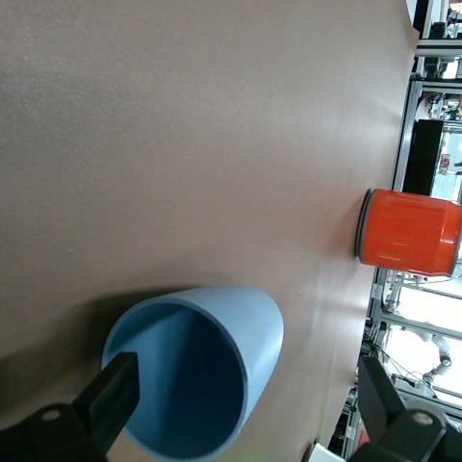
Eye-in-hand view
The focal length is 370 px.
Prompt: How far should the hand move laterally to line up with the light-blue cup?
Response: Probably 31 millimetres to the left.

Prompt: How far ahead, along the approach direction, is the light-blue cup from the gripper fingers?
Response: 68 millimetres or so.

